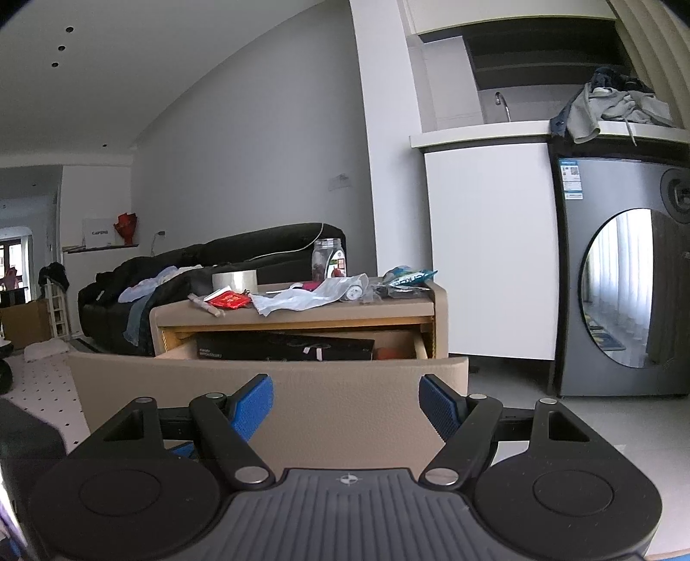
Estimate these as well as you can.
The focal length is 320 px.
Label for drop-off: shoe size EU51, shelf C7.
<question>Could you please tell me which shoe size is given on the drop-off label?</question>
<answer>EU51</answer>
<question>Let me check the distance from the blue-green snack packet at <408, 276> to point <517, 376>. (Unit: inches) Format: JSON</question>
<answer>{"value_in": 36.4}</answer>
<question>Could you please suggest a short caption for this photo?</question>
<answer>Robot gripper in a cluttered living space</answer>
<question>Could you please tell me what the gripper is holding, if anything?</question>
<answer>Nothing</answer>
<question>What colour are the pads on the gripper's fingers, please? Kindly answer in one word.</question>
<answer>Blue</answer>
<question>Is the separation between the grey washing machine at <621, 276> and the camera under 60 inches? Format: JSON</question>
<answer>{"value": true}</answer>
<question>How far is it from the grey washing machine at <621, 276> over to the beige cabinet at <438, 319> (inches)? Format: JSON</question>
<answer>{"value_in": 32.8}</answer>
